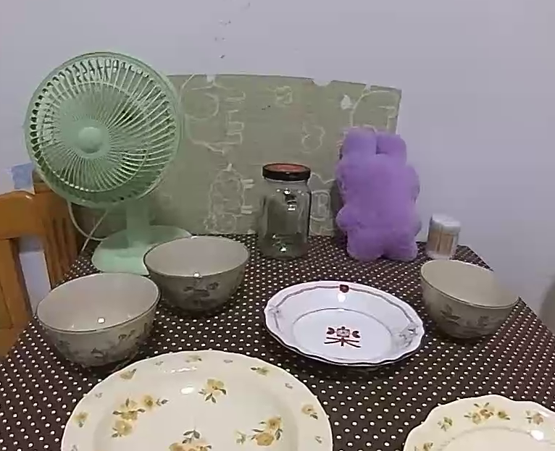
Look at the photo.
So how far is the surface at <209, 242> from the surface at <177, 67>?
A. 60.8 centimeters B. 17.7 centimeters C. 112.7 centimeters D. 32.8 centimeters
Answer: D
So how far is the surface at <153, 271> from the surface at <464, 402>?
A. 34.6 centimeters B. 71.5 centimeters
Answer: A
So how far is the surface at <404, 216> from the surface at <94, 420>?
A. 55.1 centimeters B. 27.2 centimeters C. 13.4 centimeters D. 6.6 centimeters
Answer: A
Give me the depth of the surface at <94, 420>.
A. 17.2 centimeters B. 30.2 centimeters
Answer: B
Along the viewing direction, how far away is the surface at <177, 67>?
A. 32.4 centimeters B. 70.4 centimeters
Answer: B
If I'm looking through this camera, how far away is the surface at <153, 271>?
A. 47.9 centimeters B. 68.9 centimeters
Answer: A
